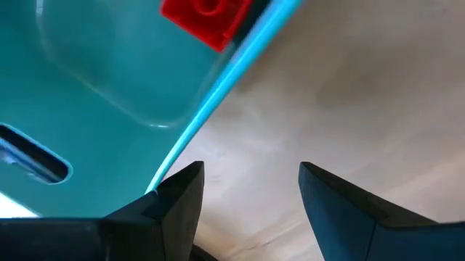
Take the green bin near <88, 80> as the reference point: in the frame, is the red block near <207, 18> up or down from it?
up
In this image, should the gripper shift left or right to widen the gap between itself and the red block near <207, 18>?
right
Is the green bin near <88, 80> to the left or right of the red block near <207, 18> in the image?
left
